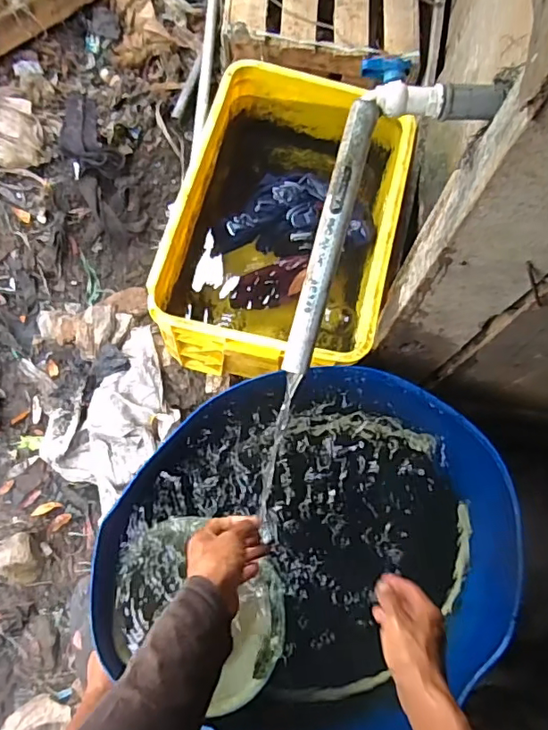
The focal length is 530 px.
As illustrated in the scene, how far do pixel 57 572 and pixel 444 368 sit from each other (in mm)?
889

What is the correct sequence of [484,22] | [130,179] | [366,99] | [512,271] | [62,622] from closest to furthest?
[366,99]
[512,271]
[484,22]
[62,622]
[130,179]

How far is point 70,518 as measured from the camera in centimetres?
114.1

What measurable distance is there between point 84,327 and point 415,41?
3.088 feet

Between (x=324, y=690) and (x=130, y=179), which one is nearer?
(x=324, y=690)

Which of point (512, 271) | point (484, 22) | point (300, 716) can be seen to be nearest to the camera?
point (512, 271)

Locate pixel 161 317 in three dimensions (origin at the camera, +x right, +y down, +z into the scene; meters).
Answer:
(-0.191, -0.081, 0.900)

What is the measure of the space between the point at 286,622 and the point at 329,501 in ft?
0.579

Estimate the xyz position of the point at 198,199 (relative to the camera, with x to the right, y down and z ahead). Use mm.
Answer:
(-151, -331, 1062)

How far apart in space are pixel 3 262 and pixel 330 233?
90.1cm

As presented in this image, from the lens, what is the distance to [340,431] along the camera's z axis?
2.708ft

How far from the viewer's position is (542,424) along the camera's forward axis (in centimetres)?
112.8

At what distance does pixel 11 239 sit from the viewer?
1117mm

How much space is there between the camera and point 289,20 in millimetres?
1142

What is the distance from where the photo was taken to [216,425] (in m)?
0.829

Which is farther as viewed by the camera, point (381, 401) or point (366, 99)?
point (381, 401)

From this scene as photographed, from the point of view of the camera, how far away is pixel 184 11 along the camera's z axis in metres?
1.296

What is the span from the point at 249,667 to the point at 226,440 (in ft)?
1.062

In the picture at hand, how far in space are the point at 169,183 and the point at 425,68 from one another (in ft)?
2.062

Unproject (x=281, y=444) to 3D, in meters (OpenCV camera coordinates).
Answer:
(0.012, 0.122, 0.814)

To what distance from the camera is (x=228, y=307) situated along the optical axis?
3.602 feet

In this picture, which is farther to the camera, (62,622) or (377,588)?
(62,622)

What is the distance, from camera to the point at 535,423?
1.114 metres
